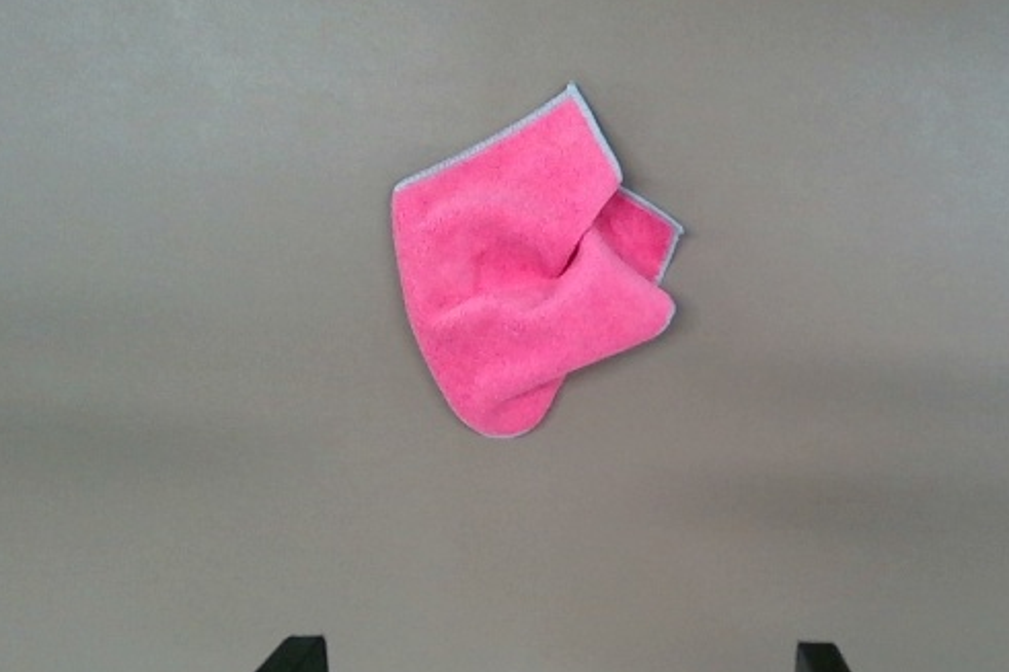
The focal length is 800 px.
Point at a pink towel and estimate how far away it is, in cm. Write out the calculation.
Position in the image: (531, 262)
Endpoints: (417, 341), (622, 190)
Size in pixels = √((622 − 417)² + (341 − 190)²) = 255 px
Physical size ≈ 17.3 cm
Depth = focal length × physical size / size in pixels = 800 × 17.3 / 255 = 54.3 cm
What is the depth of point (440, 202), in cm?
52.7
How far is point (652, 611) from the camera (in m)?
0.606
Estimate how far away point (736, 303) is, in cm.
56.0
